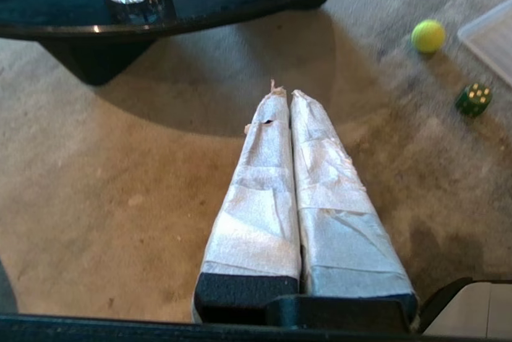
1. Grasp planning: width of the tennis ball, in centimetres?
6.8 cm
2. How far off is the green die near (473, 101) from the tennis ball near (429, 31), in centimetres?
17.8 cm
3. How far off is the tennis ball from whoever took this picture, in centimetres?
85.0 cm
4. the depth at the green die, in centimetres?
77.6 cm
